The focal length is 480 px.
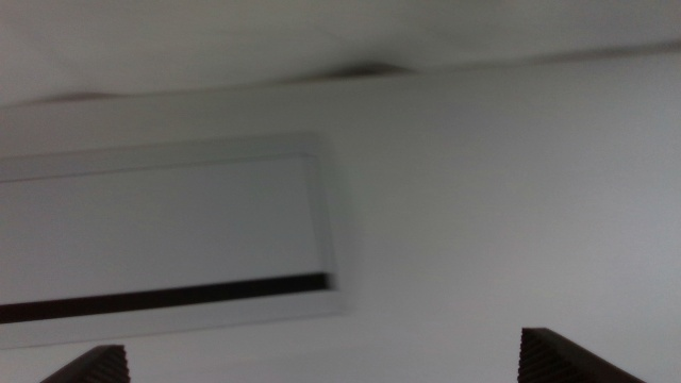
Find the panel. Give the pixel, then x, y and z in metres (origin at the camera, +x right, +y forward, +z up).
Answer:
[171, 245], at (-0.126, 0.350, -0.037)

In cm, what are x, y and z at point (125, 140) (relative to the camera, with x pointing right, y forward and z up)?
(-16.4, 36.0, 4.0)

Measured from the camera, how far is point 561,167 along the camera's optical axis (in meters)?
0.354

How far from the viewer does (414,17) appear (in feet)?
0.980

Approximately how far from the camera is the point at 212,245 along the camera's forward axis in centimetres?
35.0

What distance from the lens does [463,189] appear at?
0.356m

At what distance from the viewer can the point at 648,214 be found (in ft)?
1.117

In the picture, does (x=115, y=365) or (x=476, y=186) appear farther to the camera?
(x=476, y=186)

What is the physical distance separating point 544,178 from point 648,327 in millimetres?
119

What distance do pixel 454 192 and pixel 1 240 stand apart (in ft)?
1.092

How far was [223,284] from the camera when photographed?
345mm

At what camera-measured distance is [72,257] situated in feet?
1.142

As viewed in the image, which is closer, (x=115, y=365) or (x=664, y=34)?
(x=115, y=365)

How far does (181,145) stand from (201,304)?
0.119 m

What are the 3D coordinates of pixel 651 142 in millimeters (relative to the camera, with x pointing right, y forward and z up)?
(225, 356, 39)

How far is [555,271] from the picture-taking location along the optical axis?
1.103 feet

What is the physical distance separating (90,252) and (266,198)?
131 mm

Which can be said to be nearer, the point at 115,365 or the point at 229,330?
the point at 115,365
